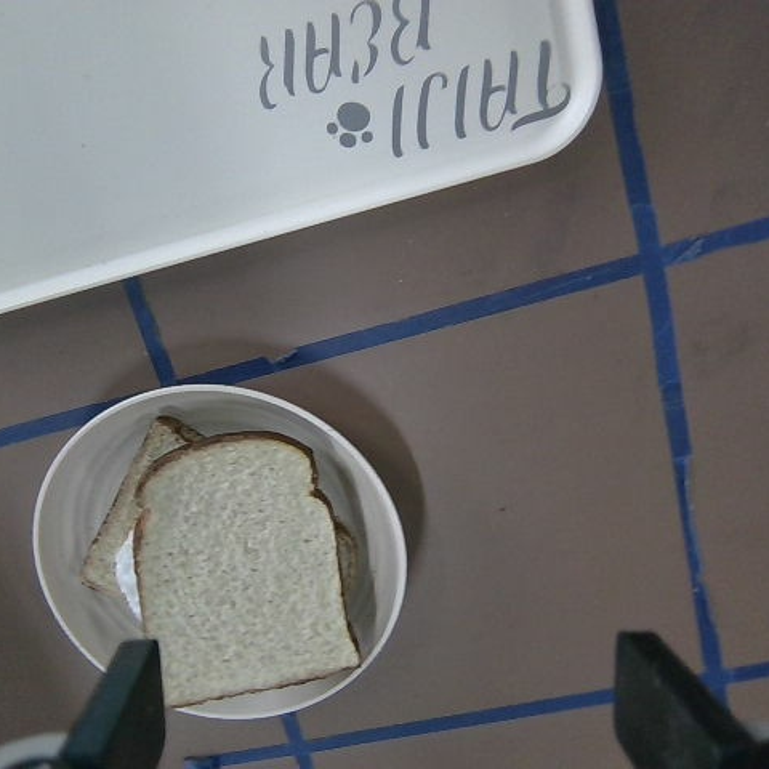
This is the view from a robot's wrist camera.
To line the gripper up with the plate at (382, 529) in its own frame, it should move 1.5cm to the right and 3.8cm down.
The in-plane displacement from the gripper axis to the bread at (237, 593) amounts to 5.8cm to the left and 6.6cm down.
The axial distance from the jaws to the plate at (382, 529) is 22.3cm.
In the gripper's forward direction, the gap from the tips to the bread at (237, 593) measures 20.8cm.
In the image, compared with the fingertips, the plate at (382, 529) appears higher.
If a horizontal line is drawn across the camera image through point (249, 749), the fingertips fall above it.
